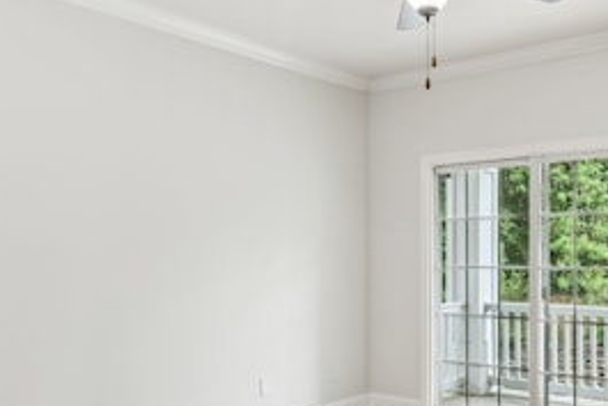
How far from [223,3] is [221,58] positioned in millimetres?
601

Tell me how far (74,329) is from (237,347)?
1.13 metres

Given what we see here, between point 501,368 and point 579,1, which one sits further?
point 501,368

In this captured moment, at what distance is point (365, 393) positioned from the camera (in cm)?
556

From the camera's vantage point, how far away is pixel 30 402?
367cm

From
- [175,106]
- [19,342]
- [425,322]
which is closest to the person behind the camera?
[19,342]

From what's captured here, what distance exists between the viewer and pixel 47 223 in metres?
3.81

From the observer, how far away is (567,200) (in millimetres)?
4646

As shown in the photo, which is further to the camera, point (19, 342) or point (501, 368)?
point (501, 368)

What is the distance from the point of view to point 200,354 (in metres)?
4.42

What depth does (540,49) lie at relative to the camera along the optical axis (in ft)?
15.3

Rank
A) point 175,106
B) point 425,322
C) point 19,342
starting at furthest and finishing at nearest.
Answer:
point 425,322 → point 175,106 → point 19,342

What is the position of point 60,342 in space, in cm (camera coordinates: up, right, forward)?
(-74, -124, 380)

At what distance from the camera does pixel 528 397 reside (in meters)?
4.77

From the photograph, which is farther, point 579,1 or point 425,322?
point 425,322

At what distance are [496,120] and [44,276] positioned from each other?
10.1ft

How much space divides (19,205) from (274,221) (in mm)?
1724

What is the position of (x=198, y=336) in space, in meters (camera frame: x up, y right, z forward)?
(-0.83, -0.63, 4.42)

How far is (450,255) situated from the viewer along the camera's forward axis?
532 cm

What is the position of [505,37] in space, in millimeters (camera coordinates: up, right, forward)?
(1056, 1315, 4539)

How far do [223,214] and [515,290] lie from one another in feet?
6.99

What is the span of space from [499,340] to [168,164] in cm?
269

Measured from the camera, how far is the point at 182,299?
435 cm
